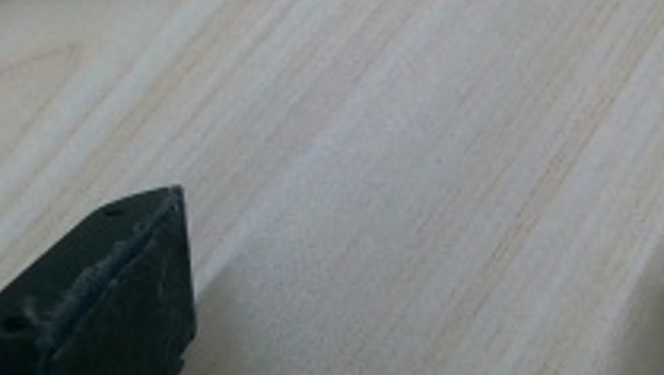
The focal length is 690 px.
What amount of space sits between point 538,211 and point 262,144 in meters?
0.05

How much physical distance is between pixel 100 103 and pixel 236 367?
0.06 m

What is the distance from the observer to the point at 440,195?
0.11 metres

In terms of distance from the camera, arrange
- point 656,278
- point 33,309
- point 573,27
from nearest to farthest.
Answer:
point 33,309
point 656,278
point 573,27

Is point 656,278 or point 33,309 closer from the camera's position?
point 33,309

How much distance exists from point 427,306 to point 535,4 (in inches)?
2.52

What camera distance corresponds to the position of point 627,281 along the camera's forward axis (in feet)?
0.34

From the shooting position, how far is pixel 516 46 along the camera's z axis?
0.412 feet

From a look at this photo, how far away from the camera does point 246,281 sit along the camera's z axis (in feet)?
0.36

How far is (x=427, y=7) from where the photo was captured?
0.13 m

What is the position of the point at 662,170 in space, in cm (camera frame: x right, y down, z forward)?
(5.6, -0.3, 11.1)

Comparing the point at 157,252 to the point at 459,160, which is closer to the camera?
the point at 157,252

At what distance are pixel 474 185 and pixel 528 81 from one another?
0.02 meters

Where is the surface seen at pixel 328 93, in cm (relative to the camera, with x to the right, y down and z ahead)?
(0.0, -1.7, 12.4)

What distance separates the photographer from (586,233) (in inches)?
4.23

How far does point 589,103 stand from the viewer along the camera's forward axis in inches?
4.66

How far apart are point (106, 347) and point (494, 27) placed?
9.1cm

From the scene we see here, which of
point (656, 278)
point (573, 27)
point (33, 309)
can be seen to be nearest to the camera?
point (33, 309)

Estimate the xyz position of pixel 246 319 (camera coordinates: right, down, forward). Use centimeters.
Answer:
(-1.3, 2.0, 10.7)

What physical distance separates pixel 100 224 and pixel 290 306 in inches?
1.44

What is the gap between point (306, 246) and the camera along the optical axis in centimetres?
11.1

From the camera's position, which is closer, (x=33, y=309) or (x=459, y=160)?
(x=33, y=309)

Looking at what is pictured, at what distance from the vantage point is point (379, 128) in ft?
0.39
